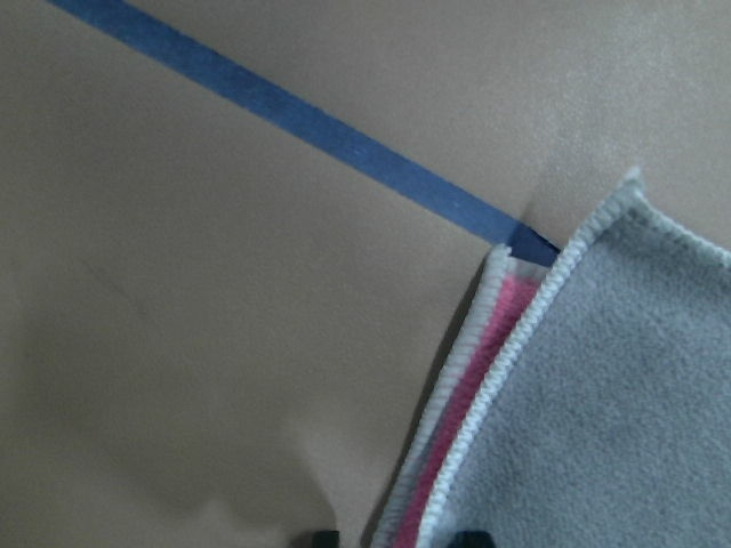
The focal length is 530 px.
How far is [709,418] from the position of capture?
163 mm

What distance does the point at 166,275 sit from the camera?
147mm

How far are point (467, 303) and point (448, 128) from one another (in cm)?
5.2

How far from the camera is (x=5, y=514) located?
0.471 feet

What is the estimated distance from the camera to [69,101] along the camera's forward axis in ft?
0.468

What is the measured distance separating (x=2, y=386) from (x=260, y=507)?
78 mm

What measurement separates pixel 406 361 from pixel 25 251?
10.9 cm

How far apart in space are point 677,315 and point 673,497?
0.056 m

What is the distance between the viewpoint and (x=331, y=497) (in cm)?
15.4

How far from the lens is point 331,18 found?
0.495 ft

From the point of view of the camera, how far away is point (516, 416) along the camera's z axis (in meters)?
0.155

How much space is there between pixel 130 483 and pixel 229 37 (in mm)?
127

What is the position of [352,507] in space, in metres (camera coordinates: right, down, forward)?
(-0.004, 0.067, 0.155)

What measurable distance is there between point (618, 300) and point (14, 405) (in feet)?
0.569

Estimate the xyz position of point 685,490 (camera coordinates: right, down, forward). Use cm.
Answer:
(9.8, 6.6, 16.3)

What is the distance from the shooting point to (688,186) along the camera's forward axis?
16.6cm

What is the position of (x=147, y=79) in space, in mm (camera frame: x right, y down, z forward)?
(-60, -54, 145)

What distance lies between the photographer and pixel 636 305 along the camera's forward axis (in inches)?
6.26
